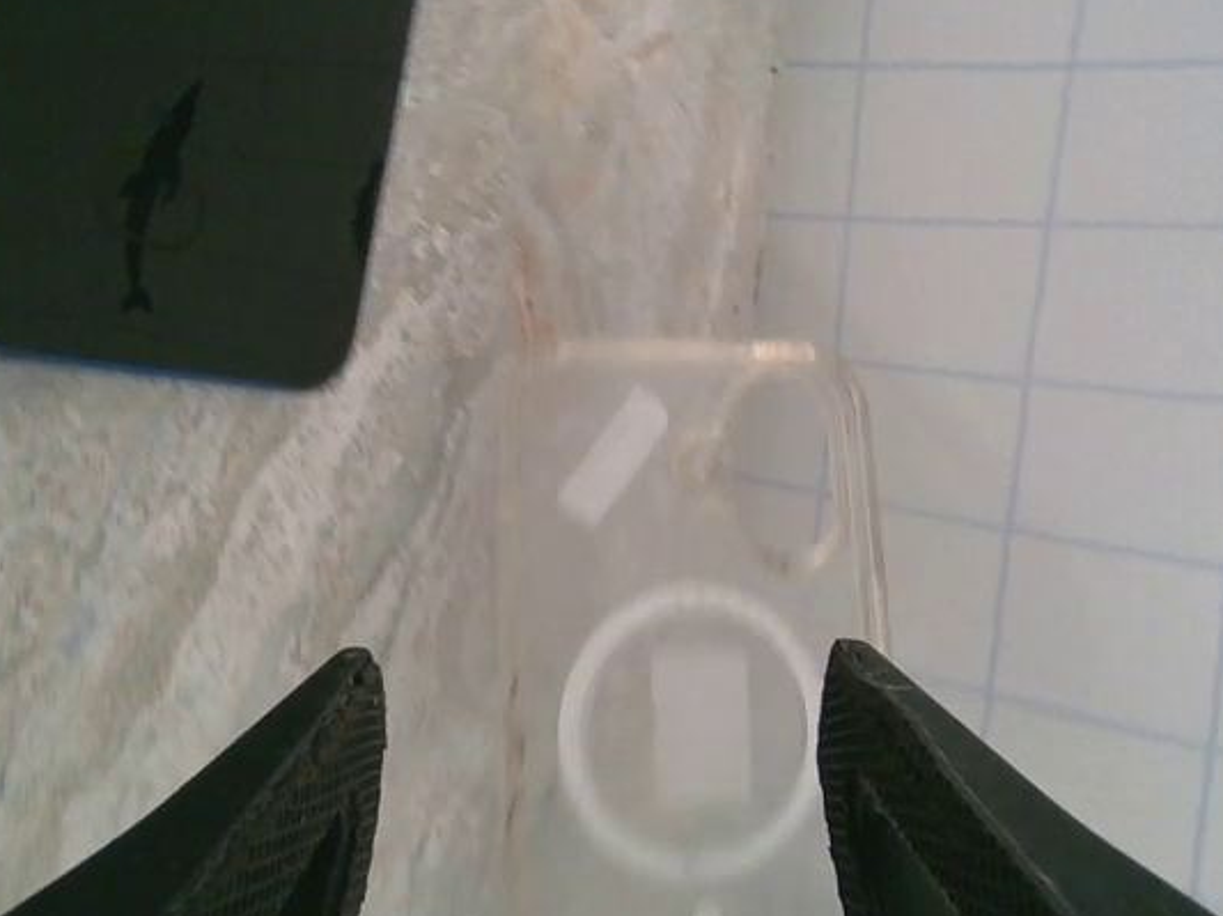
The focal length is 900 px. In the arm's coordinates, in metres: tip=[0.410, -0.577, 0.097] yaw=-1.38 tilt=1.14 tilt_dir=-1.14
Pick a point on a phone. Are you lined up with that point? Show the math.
Phone: at (184, 83)
Spot straight below the gripper: (97, 550)
Offset right in the image ~ 0.018 m
Offset up in the image ~ 0.066 m
Image right, in the arm's axes = (cos(yaw), sin(yaw)) = (cos(-1.38), sin(-1.38)) = (0.190, -0.982)
Image up, in the arm's axes = (-sin(yaw), cos(yaw)) = (0.982, 0.190)
Move = offset right * image right + offset up * image up = 0.018 * (0.190, -0.982) + 0.066 * (0.982, 0.190) = (0.068, -0.005) m
New position = tip + move = (0.410, -0.577) + (0.068, -0.005) = (0.478, -0.582) m
Length of the move = sqrt(0.068**2 + (-0.005)**2) = 0.068 m
Lined up (within 0.02 m)? 0.068 >= 0.02, so no
